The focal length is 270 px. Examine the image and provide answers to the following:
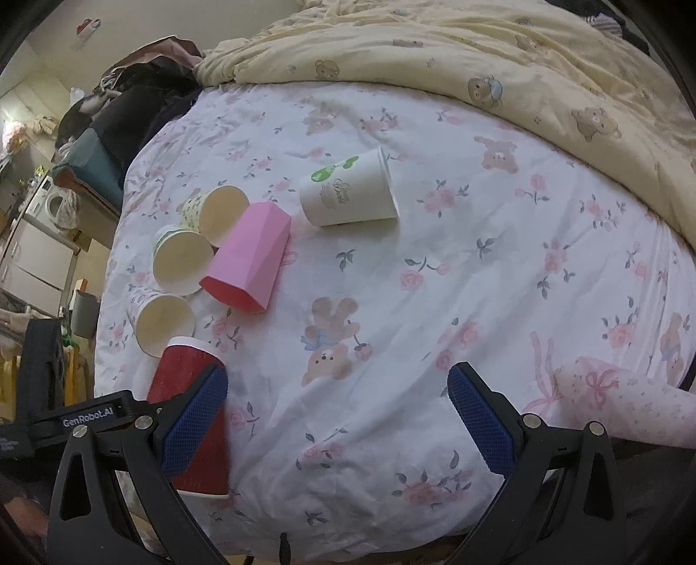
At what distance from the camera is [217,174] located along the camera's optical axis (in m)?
0.374

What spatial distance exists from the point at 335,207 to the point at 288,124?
0.265 meters

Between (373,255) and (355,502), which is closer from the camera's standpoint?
(355,502)

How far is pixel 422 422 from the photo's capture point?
16.1cm

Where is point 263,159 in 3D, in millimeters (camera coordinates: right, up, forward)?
(-108, 193, 354)

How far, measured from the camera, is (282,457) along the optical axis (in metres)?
0.176

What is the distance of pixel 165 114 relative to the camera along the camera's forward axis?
0.640 m

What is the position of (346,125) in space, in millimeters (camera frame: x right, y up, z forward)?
(14, 233, 330)

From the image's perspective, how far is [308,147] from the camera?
337 mm

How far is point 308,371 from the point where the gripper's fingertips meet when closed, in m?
0.087

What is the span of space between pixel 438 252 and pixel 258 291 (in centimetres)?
15.8

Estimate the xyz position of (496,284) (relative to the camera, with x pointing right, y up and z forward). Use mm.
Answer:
(126, 4, 186)

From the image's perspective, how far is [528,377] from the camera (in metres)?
0.143

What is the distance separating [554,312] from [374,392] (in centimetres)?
15.4

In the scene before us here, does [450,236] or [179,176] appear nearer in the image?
[450,236]

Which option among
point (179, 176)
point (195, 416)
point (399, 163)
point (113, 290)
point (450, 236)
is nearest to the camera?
point (195, 416)

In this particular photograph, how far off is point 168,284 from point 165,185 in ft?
0.937

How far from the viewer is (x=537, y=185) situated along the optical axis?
0.200 m

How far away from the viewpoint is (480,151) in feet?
0.778

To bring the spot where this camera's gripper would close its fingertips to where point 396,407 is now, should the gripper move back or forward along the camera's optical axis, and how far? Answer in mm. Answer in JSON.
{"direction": "forward", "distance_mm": 40}

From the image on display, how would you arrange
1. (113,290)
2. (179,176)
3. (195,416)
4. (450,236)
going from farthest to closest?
(179,176) > (113,290) > (450,236) > (195,416)

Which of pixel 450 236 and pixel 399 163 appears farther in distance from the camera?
pixel 399 163

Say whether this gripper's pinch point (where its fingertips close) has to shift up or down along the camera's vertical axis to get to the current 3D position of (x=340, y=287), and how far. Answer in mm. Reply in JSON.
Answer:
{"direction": "up", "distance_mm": 38}

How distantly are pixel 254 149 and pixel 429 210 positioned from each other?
298 mm

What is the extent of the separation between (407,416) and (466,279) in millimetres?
117

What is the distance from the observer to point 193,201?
0.878ft

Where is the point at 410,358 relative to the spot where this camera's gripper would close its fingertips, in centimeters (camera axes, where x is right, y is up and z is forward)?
(5.3, -1.4, 5.7)
